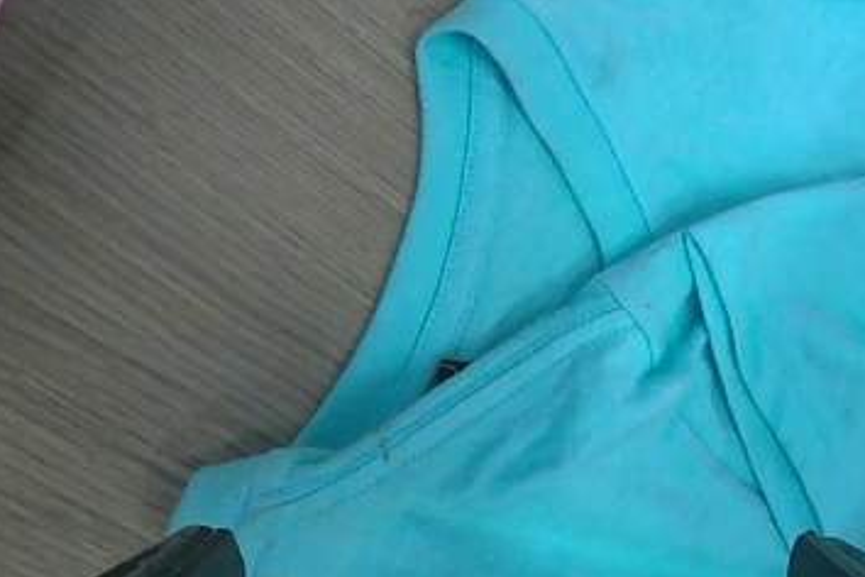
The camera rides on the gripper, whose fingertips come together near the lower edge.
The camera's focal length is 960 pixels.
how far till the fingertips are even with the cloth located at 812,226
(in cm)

14.6cm

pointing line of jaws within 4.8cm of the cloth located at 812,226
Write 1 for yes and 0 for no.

0

